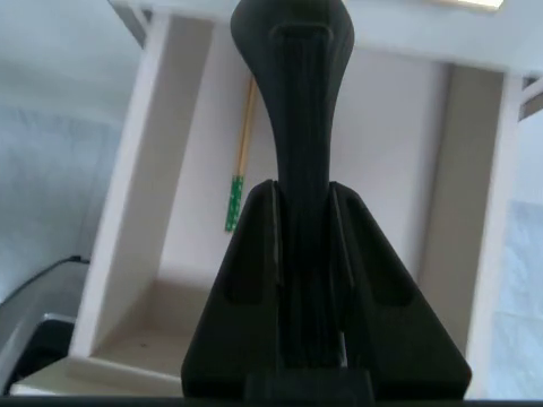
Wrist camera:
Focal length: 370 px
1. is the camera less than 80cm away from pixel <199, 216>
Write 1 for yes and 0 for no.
1
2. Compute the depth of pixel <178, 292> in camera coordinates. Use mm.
Close to 491mm.
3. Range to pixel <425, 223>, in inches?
Pixel <425, 223> sits about 18.7in away.
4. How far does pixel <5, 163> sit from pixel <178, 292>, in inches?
About 27.1in.
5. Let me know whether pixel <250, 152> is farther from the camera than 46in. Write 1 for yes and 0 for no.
0
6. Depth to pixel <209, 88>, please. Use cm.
49.8cm.
